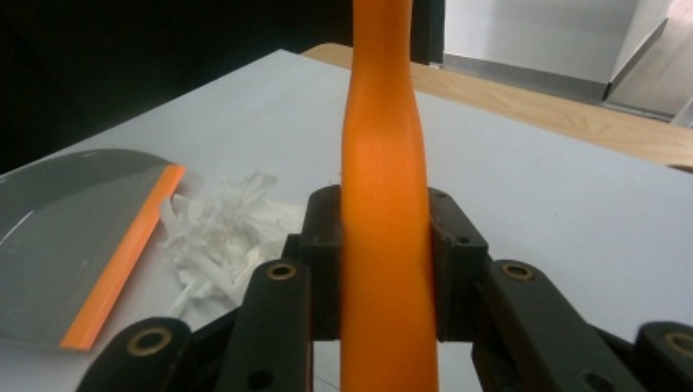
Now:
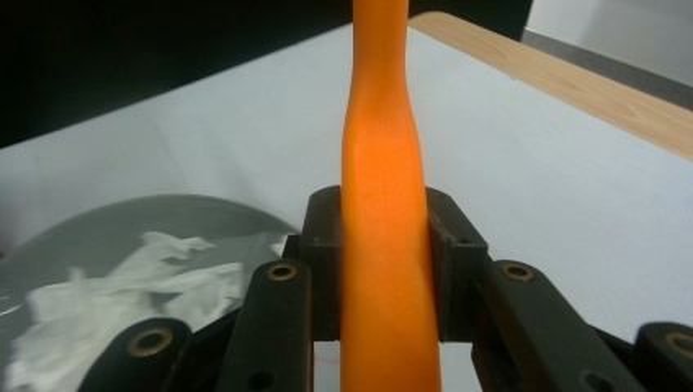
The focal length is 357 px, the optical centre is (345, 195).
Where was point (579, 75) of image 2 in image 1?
[418, 69]
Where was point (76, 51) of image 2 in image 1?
[37, 122]
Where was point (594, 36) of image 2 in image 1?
[496, 50]
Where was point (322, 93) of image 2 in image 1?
[230, 106]
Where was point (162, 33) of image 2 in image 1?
[115, 96]
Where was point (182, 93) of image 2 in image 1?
[128, 123]
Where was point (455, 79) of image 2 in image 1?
[324, 82]
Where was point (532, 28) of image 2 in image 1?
[448, 51]
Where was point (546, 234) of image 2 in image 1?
hidden
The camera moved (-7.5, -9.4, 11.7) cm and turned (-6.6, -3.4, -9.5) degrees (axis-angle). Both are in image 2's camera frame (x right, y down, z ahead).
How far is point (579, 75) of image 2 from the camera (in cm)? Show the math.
Same point in image 1: (418, 69)
Lens distortion: small
Corrected for the turn = (418, 69) rotated by (6.6, 3.4, 9.5) degrees = (469, 35)
Disparity in x = 469 − 579 = -110 px
Pixels from centre = 469 − 345 = 124 px
Depth = (focal length × move right − pixels from centre × move ahead) / disparity = (357 × (-7.5) − 124 × 11.7) / (-110) = (-2677.5 − 1450.8) / (-110) = -4128.3 / (-110) = 37.5 cm
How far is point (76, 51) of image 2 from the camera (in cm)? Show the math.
Same point in image 1: (37, 122)
Lens distortion: small
Corrected for the turn = (37, 122) rotated by (6.6, 3.4, 9.5) degrees = (81, 34)
Disparity in y = 34 − 51 = -17 px
Pixels from centre = 34 − 195 = -161 px
Depth = (focal length × move down − pixels from centre × move ahead) / disparity = (357 × (-9.4) − (-161) × 11.7) / (-17) = (-3355.8 − (-1883.7)) / (-17) = -1472.1 / (-17) = 86.6 cm
